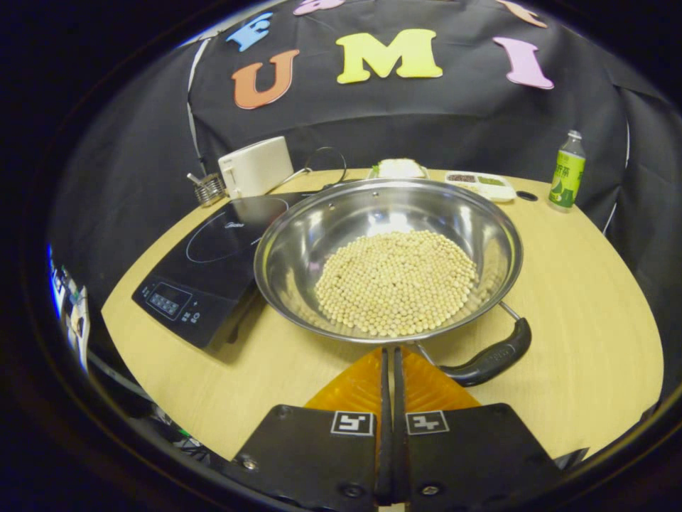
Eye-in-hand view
Q: Could you estimate how far the spot at (368, 392) is from the camera in centimetres? Answer in JSON.
A: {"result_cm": 9.0}
Q: How far is the spot at (431, 146) from me, looking through this camera in centimetres? Answer in JSON.
A: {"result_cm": 63.7}
Q: Which has the lower depth value, the spot at (315, 156) or the spot at (430, 325)? Answer in JSON.
A: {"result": "spot at (430, 325)"}
Q: Between the spot at (430, 325) and the spot at (368, 392), how far is it in centimetres? Answer in JSON.
A: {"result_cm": 12.5}
Q: The spot at (522, 286) — depth in centimetres? Answer in JSON.
A: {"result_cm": 20.8}
Q: camera-to-spot at (197, 252) minus camera-to-spot at (450, 348) in centimetres? Answer in JSON.
A: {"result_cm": 14.8}
